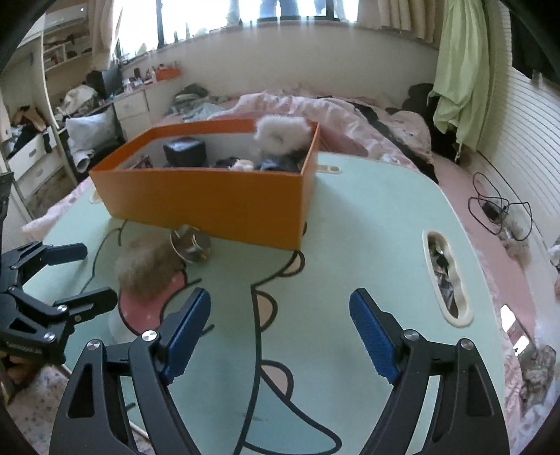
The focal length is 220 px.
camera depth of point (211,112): 40.8 inches
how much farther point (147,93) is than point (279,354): 35.5 inches
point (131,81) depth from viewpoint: 40.9 inches
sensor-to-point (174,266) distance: 5.9 inches
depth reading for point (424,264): 6.0 inches
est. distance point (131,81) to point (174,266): 72.6 inches
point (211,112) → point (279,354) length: 49.5 inches
